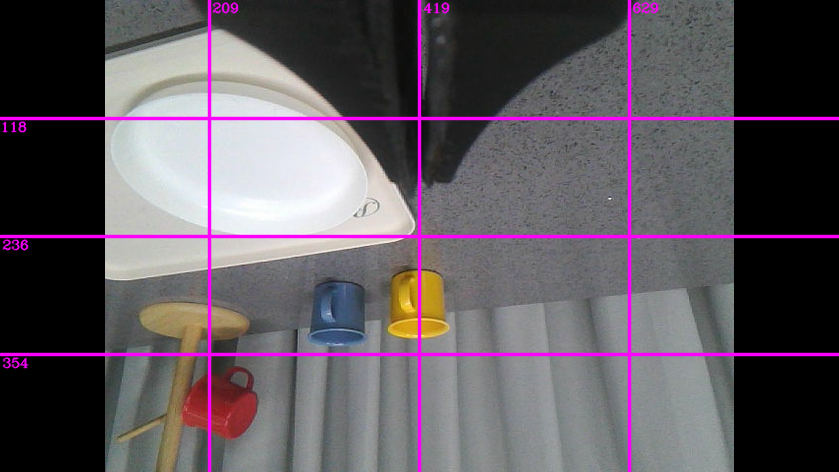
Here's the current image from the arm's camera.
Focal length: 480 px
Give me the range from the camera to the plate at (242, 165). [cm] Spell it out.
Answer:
thirty-nine centimetres
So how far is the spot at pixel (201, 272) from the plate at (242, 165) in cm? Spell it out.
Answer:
twenty-five centimetres
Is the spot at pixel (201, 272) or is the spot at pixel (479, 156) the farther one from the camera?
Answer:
the spot at pixel (201, 272)
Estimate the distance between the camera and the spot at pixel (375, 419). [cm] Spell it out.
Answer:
seventy-three centimetres
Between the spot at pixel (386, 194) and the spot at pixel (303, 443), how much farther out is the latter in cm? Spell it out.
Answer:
twenty-nine centimetres
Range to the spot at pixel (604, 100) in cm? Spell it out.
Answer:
thirty-five centimetres
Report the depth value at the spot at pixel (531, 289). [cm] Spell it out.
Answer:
sixty-nine centimetres
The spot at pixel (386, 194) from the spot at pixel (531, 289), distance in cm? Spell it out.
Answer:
thirty-three centimetres
